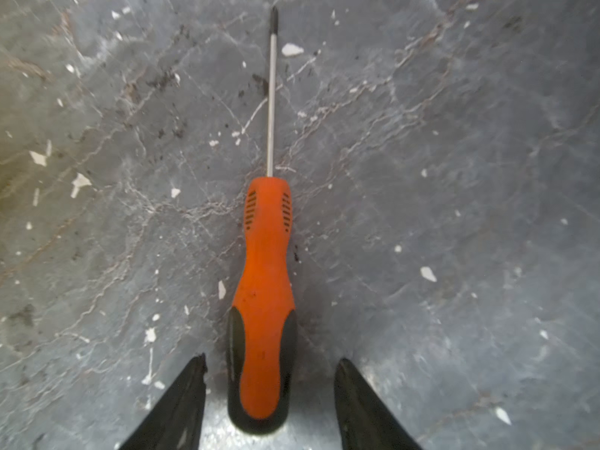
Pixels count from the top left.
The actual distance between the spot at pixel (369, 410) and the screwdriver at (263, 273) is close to 5 cm.
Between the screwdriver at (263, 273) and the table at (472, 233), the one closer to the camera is the screwdriver.
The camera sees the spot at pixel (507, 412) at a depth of 11 cm.
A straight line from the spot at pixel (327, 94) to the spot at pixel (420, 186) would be 5 cm long.
